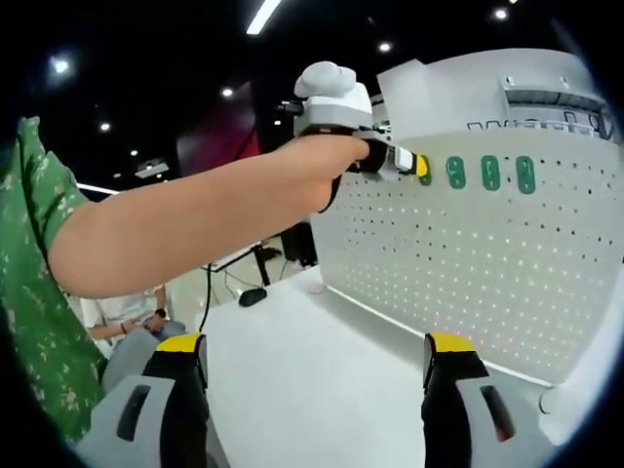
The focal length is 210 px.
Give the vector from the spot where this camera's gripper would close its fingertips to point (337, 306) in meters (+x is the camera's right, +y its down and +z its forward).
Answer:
(0.049, 0.120, 0.403)

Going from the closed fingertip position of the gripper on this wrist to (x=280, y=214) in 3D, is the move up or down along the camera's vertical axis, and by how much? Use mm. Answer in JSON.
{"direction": "up", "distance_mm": 75}

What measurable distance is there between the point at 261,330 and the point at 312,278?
0.288 metres

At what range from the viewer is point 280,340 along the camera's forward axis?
1.422 feet

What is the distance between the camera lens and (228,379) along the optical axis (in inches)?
12.74

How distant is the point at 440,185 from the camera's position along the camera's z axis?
9.76 inches

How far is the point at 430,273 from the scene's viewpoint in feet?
1.005

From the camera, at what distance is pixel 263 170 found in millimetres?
133

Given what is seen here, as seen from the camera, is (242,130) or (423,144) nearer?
(423,144)

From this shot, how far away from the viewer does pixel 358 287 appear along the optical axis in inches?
19.65

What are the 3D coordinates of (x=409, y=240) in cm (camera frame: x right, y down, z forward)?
(16.3, -0.1, 32.8)

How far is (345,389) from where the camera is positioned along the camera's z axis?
28.1 cm

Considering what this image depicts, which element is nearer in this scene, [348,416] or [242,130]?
[348,416]

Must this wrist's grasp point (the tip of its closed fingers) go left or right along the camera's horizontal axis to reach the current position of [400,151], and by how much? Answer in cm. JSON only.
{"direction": "right", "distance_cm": 7.7}

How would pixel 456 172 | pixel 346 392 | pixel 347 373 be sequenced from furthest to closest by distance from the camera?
pixel 347 373
pixel 346 392
pixel 456 172

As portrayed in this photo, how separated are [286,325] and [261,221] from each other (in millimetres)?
416

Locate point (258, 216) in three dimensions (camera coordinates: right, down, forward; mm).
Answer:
(-39, -17, 139)

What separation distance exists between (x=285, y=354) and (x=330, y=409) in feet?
0.561

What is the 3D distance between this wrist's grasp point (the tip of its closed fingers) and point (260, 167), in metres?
0.118

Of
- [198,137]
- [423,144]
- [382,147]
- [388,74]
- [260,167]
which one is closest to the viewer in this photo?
[260,167]

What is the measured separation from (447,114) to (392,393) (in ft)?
9.106

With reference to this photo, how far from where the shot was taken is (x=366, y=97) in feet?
0.545

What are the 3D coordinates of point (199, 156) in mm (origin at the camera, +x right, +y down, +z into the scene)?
(-539, -395, 793)

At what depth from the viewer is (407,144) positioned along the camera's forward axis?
26.8 cm

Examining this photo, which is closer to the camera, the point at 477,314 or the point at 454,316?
the point at 477,314

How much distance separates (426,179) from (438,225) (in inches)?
2.80

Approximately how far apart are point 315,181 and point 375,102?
4022 millimetres
